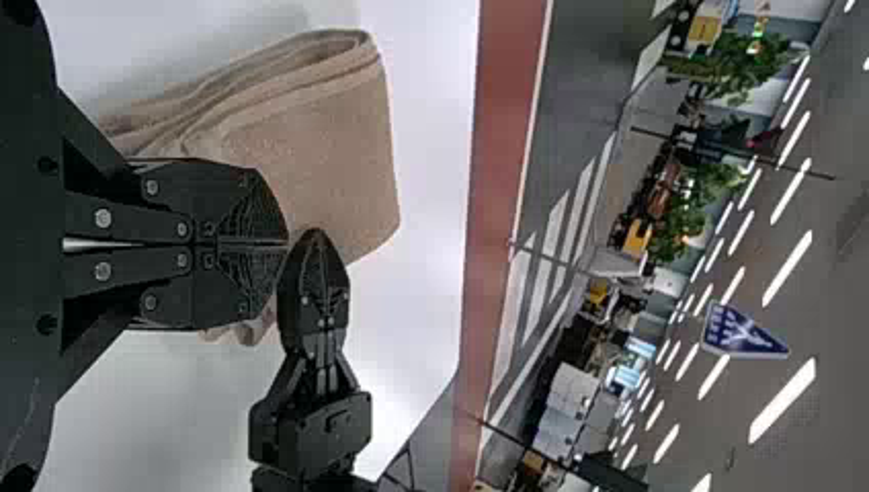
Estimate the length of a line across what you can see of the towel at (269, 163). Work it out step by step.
True size ≈ 12.6 cm
Edge pixels: (229, 65), (299, 234)
Size in the image = √((299 − 229)² + (234 − 65)²) = 183 px
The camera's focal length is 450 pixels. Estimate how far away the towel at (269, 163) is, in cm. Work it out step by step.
Distance = focal length × true size ÷ size in the image = 450 × 12.6 ÷ 183 = 31.0 cm
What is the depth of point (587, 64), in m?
3.973
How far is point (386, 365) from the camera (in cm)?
64.8
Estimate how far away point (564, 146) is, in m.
4.332
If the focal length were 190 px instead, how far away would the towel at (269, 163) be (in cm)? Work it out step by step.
Distance = focal length × true size ÷ size in the image = 190 × 12.6 ÷ 183 = 13.1 cm
